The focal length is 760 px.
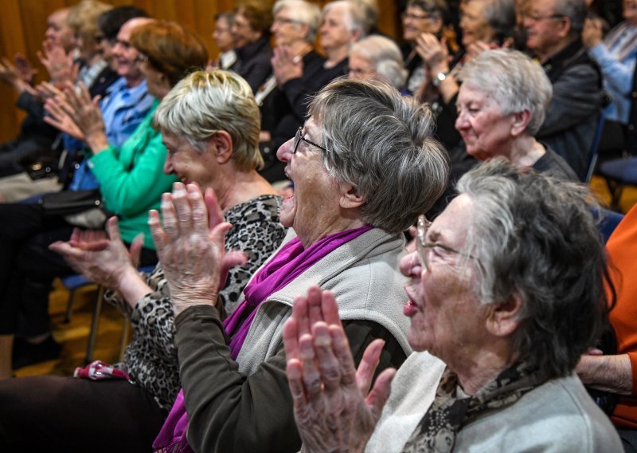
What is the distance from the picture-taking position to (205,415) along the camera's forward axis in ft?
4.57

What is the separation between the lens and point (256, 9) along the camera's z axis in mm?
5352

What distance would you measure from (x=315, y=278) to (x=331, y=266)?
0.04 meters

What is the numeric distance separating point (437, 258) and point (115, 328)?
9.92ft

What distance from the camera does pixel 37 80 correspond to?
255 inches

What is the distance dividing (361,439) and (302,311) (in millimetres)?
215

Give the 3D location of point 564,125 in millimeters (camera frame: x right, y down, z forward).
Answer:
(1070, -437, 3285)

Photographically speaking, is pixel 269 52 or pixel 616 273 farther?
pixel 269 52

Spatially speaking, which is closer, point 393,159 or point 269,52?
point 393,159

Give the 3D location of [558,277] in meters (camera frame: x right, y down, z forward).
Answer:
(0.36, 0.08, 1.14)

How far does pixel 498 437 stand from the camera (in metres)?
1.13

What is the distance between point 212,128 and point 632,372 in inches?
50.5

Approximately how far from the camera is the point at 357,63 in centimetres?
399

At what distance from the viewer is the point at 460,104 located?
2.63 meters

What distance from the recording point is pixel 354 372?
43.9 inches

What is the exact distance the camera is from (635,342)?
160 cm

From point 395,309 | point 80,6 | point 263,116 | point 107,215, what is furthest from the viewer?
point 80,6

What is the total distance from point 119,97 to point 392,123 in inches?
94.5

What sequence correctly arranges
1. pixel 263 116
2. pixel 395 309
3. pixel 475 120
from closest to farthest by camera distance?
pixel 395 309 → pixel 475 120 → pixel 263 116

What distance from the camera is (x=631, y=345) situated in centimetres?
161

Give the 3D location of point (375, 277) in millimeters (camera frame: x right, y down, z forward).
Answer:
(114, 103, 1513)

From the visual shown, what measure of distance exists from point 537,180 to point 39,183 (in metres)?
3.55

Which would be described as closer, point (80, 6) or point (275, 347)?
point (275, 347)
